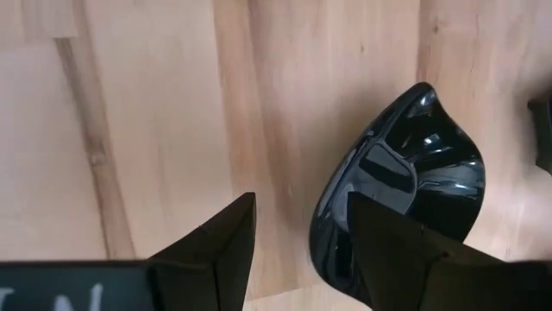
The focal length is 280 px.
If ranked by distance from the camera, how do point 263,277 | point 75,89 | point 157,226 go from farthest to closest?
1. point 263,277
2. point 157,226
3. point 75,89

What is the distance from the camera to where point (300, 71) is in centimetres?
11.8

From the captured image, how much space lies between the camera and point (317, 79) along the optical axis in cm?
12.1

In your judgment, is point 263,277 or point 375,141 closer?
point 375,141

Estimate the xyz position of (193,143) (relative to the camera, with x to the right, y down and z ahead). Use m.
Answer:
(-0.035, -0.006, 0.114)

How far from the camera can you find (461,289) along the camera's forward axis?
0.162 ft

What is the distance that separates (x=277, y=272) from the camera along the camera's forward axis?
0.140 meters

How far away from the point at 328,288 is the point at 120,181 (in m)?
0.117

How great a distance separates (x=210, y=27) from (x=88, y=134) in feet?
0.199

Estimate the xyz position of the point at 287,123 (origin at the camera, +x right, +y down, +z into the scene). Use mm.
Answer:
(4, -15, 122)

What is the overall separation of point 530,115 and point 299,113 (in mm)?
143

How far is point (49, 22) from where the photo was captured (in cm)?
9.2

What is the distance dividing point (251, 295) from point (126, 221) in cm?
7.0

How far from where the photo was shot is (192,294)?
0.048 m

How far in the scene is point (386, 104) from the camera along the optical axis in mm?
133

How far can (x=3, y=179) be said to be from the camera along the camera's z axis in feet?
0.326

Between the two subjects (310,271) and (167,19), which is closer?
(167,19)

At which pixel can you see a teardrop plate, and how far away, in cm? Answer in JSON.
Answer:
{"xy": [401, 194], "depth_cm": 12.1}
